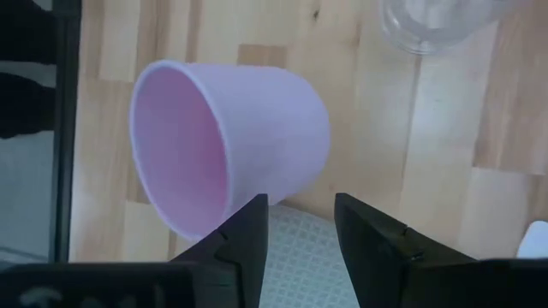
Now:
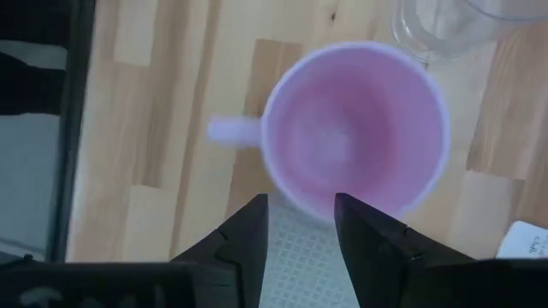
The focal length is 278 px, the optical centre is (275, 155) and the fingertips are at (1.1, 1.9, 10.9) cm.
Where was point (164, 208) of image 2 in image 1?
[159, 223]
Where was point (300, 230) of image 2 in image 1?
[299, 232]
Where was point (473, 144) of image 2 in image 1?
[479, 139]
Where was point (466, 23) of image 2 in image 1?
[460, 7]
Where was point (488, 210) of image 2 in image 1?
[501, 209]
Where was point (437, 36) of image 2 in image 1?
[429, 25]
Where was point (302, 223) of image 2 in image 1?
[300, 226]
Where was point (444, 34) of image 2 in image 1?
[438, 22]
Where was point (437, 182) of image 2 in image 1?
[440, 181]
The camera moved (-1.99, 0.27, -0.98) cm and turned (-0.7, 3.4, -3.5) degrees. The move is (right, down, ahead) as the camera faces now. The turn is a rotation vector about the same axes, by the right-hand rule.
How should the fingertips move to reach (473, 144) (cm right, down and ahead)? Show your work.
Same point in image 1: (479, 139)
Lens distortion: small
With the camera's turn undone = (479, 139) rotated by (0.7, -3.4, 3.5) degrees = (455, 148)
Parallax in x = 455 - 473 = -18 px
Pixels from centre = 455 - 275 = 180 px
Depth = (focal length × move right - pixels from centre × move ahead) / parallax = (278 × (-1.99) - 180 × (-0.98)) / (-18) = (-553.22 - (-176.4)) / (-18) = -376.82 / (-18) = 20.9 cm
Right of the camera ≈ 15.1 cm
Down from the camera ≈ -0.8 cm
From the fingertips = (right, down, depth) - fingertips = (15.1, -0.8, 20.9) - (1.1, 1.9, 10.9) = (14.0, -2.7, 10.0) cm
If I closed now, would that point be between the fingertips? no
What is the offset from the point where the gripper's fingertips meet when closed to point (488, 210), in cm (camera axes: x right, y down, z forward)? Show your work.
Same point in image 1: (501, 209)
Lens distortion: small
With the camera's turn undone = (501, 209) rotated by (0.7, -3.4, 3.5) degrees = (471, 216)
Parallax in x = 471 - 488 = -17 px
Pixels from centre = 471 - 275 = 196 px
Depth = (focal length × move right - pixels from centre × move ahead) / parallax = (278 × (-1.99) - 196 × (-0.98)) / (-17) = (-553.22 - (-192.08)) / (-17) = -361.14 / (-17) = 21.2 cm
Right of the camera ≈ 16.5 cm
Down from the camera ≈ 4.2 cm
From the fingertips = (right, down, depth) - fingertips = (16.5, 4.2, 21.2) - (1.1, 1.9, 10.9) = (15.4, 2.3, 10.3) cm
If I closed now, would that point be between the fingertips? no
